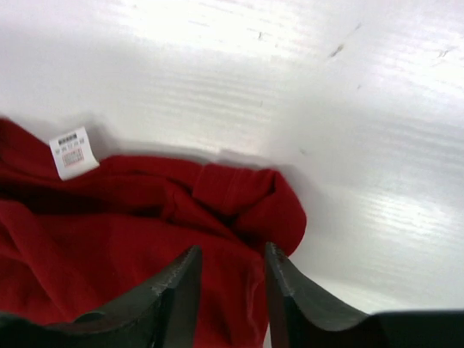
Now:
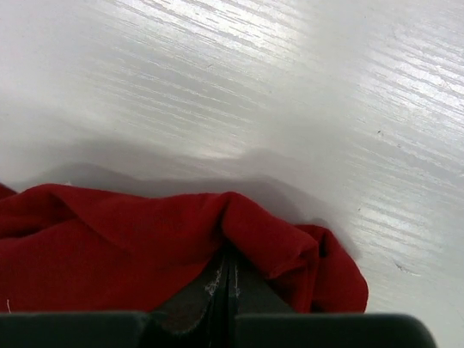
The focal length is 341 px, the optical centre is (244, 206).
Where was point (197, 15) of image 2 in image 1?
out of view
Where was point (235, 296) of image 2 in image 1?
on the gripper
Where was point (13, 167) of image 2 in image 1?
[27, 105]
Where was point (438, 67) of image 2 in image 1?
out of view
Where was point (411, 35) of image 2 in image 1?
out of view
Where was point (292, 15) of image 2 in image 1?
out of view
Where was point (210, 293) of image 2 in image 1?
on the gripper
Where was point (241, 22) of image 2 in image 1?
out of view
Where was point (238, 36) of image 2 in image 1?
out of view
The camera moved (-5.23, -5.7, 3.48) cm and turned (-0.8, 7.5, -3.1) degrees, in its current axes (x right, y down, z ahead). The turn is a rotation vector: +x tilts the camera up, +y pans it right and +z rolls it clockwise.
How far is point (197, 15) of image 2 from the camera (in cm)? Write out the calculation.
Match in image 1: out of view, so can't triangulate
Depth by eye: about 11.4 cm
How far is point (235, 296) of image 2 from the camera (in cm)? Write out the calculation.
Match in image 1: it moves with the camera, so can't triangulate
Depth by eye: about 8.9 cm
